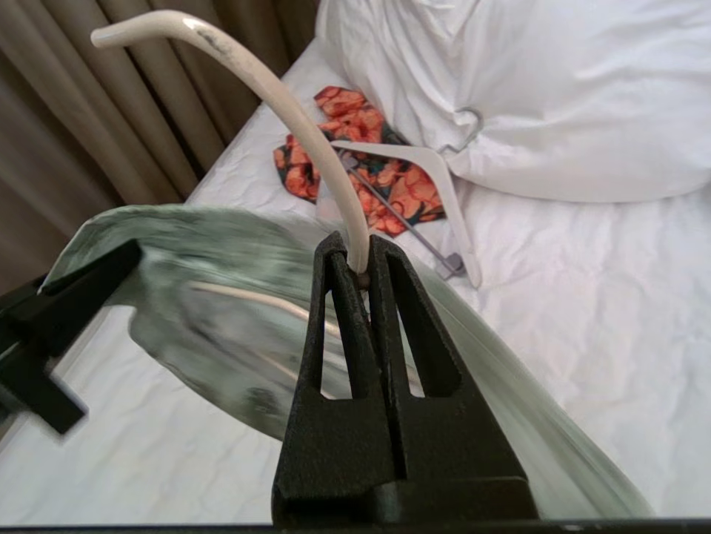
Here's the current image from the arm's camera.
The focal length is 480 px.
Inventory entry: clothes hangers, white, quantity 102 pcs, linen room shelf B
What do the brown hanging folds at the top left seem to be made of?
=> They seem to be made of fabric.
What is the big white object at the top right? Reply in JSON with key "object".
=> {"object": "pillow"}
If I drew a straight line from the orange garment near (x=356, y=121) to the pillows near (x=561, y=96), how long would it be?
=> About 420 mm
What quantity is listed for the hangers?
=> 102 pcs
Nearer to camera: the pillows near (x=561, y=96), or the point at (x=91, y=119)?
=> The pillows near (x=561, y=96)
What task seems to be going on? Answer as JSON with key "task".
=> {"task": "handling a hanger and a green cloth or bag over a bed"}
